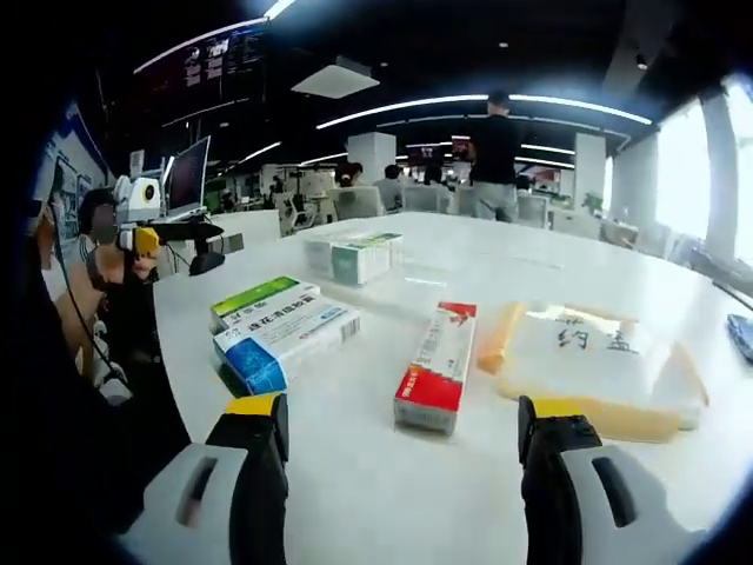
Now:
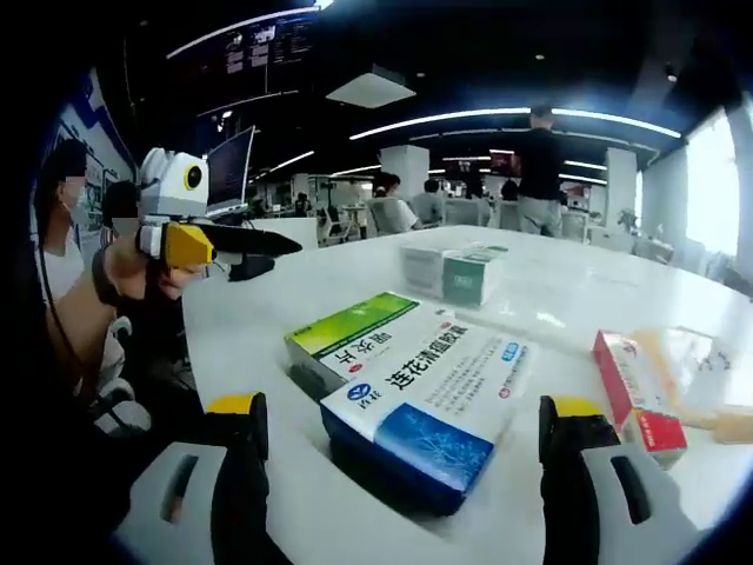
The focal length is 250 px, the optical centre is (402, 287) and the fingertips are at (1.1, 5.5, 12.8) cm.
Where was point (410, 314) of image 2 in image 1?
[287, 290]
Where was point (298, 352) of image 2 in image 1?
[215, 316]
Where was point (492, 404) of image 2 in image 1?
[292, 341]
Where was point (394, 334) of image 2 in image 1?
[269, 303]
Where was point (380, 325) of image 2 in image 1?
[265, 297]
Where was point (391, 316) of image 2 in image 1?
[275, 291]
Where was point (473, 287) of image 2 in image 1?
[352, 269]
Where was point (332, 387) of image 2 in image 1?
[222, 331]
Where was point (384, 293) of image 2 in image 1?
[282, 277]
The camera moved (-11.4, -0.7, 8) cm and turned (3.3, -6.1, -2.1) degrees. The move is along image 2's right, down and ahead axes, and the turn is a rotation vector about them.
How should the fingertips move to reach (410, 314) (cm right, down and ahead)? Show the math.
In image 1: (287, 290)
Lens distortion: too large to triangulate
Depth ≈ 20.8 cm
Right of the camera = (x - centre x) * depth / focal length = (410 - 402) * 20.8 / 250 = 0.7 cm
Down from the camera = (y - centre y) * depth / focal length = (314 - 287) * 20.8 / 250 = 2.2 cm
Offset = (right, down, depth) - fingertips = (0.7, 2.2, 20.8) - (1.1, 5.5, 12.8) = (-0.4, -3.3, 8.0) cm
Would closing now pinch that exact spot? no
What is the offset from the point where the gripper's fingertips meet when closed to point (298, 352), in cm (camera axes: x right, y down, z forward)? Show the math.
In image 1: (215, 316)
Lens distortion: too large to triangulate
Depth ≈ 16.4 cm
Right of the camera ≈ -7.5 cm
Down from the camera ≈ 4.7 cm
Offset = (right, down, depth) - fingertips = (-7.5, 4.7, 16.4) - (1.1, 5.5, 12.8) = (-8.6, -0.8, 3.6) cm
Would closing now pinch that exact spot? no
